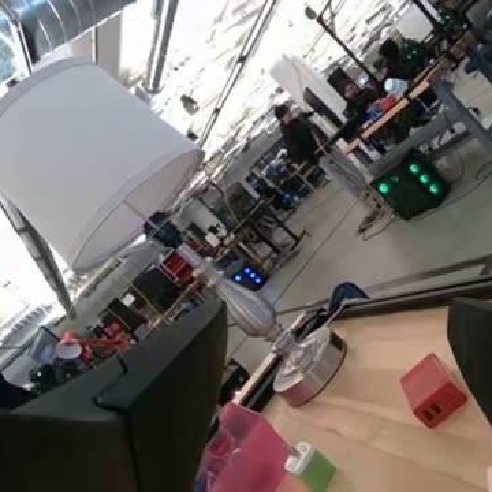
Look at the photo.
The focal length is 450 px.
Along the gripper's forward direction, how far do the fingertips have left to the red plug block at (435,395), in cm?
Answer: 22.5cm
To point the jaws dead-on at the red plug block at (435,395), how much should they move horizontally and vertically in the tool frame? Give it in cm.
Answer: Right by 10.6cm / down by 20.8cm
